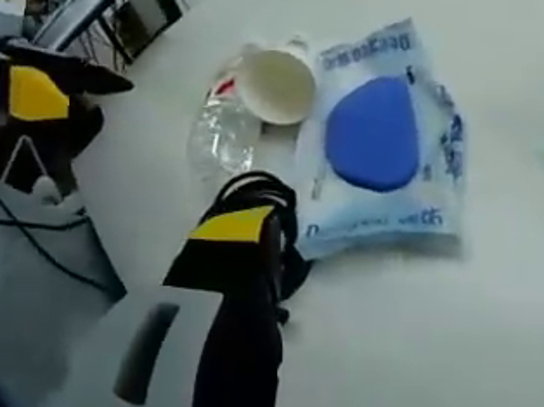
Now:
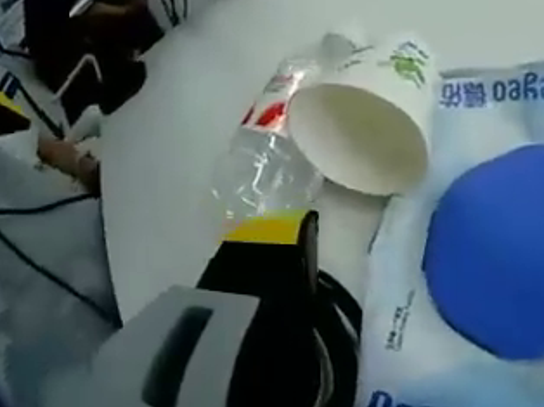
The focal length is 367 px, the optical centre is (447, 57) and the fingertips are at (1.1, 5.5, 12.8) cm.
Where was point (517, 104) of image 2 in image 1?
[368, 58]
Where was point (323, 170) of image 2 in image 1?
[260, 116]
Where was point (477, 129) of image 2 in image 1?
[345, 76]
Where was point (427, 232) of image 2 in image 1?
[325, 136]
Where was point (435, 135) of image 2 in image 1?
[322, 86]
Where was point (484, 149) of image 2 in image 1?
[350, 85]
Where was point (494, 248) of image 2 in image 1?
[363, 133]
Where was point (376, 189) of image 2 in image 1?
[292, 120]
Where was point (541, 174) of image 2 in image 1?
[386, 91]
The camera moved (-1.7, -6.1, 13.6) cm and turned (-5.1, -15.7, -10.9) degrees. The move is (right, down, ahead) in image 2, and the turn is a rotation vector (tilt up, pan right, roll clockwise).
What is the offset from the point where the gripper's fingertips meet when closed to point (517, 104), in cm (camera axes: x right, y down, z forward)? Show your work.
Same point in image 1: (368, 58)
Lens distortion: small
With the camera's turn undone = (368, 58) rotated by (5.1, 15.7, 10.9) degrees = (473, 20)
Shift in y = 20 - 104 = -84 px
Pixels from centre = 20 - 57 = -37 px
Depth = (focal length * move down - pixels from centre * move ahead) / shift = (367 * (-6.1) - (-37) * 13.6) / (-84) = (-2238.7 - (-503.2)) / (-84) = -1735.5 / (-84) = 20.7 cm
Right of the camera = (x - centre x) * depth / focal length = (517 - 447) * 20.7 / 367 = 3.9 cm
Down from the camera = (y - centre y) * depth / focal length = (104 - 57) * 20.7 / 367 = 2.7 cm
Offset = (right, down, depth) - fingertips = (3.9, 2.7, 20.7) - (1.1, 5.5, 12.8) = (2.8, -2.8, 7.9) cm
Between the fingers? no
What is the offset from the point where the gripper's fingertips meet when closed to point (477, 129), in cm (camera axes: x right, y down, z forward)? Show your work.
Same point in image 1: (345, 76)
Lens distortion: small
With the camera's turn undone = (345, 76) rotated by (5.1, 15.7, 10.9) degrees = (449, 34)
Shift in y = 34 - 129 = -95 px
Pixels from centre = 34 - 57 = -23 px
Depth = (focal length * move down - pixels from centre * move ahead) / shift = (367 * (-6.1) - (-23) * 13.6) / (-95) = (-2238.7 - (-312.8)) / (-95) = -1925.9 / (-95) = 20.3 cm
Right of the camera = (x - centre x) * depth / focal length = (477 - 447) * 20.3 / 367 = 1.7 cm
Down from the camera = (y - centre y) * depth / focal length = (129 - 57) * 20.3 / 367 = 4.0 cm
Offset = (right, down, depth) - fingertips = (1.7, 4.0, 20.3) - (1.1, 5.5, 12.8) = (0.6, -1.5, 7.5) cm
Between the fingers? no
